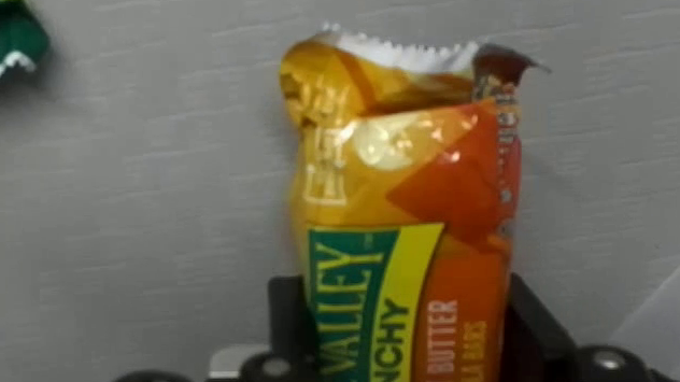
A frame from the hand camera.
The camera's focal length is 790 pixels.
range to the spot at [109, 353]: 18.8 centimeters.
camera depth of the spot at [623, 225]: 19.6 centimeters.
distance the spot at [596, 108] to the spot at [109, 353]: 12.9 centimeters.
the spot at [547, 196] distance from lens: 19.2 centimeters.
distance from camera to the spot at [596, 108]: 18.7 centimeters.
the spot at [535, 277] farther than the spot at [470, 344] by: 4.8 centimeters.
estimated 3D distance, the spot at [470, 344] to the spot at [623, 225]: 6.7 centimeters.
